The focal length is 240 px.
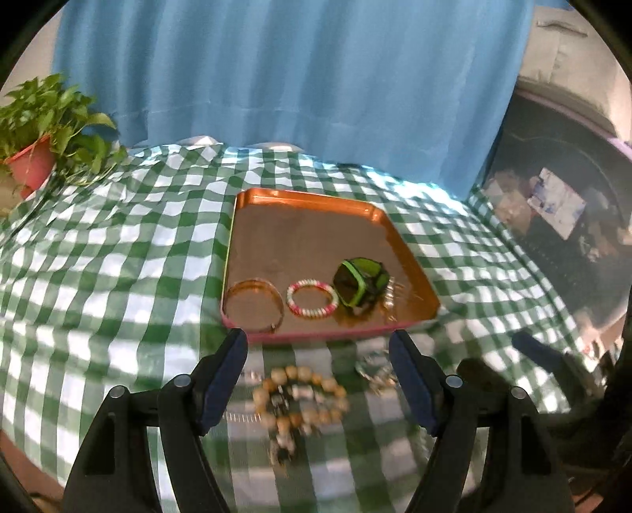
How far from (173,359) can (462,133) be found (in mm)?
711

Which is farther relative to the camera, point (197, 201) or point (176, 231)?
point (197, 201)

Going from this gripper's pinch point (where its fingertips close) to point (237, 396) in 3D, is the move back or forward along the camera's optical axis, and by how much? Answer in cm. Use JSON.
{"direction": "forward", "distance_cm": 3.8}

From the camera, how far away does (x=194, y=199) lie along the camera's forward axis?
320 mm

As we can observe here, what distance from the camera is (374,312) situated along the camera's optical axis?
0.265 metres

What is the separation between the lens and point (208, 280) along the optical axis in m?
0.237

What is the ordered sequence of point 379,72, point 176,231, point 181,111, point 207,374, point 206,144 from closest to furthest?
point 207,374
point 176,231
point 379,72
point 181,111
point 206,144

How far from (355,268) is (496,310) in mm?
274

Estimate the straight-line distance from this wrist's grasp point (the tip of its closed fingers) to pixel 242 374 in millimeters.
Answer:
97

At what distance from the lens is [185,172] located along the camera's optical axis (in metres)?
0.390

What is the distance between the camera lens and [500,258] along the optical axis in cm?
44.3

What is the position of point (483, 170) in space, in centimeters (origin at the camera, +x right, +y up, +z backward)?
(51.8, 29.9, -58.1)

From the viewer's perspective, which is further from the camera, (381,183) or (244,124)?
(381,183)

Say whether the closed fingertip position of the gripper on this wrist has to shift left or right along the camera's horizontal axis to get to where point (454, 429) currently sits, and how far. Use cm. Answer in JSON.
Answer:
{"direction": "right", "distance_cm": 3.9}

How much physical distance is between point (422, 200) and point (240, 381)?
56.5 centimetres

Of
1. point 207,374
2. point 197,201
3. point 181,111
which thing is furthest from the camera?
point 181,111

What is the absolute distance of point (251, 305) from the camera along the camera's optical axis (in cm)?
23.5

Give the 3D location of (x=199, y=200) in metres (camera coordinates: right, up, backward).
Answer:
(-0.173, 0.098, -0.320)

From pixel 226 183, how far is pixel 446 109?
50.4 centimetres

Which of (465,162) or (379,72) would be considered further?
(465,162)

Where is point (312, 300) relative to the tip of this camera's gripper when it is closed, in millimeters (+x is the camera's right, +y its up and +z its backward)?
(-4, -2, -129)

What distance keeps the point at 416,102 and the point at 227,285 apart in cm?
52.0

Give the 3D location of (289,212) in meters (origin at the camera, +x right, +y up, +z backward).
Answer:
(-0.042, 0.085, -0.373)

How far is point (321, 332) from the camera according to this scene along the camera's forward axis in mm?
216

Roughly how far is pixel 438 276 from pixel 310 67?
0.498 metres

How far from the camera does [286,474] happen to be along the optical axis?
13.2 centimetres

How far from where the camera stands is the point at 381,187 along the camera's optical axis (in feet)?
1.742
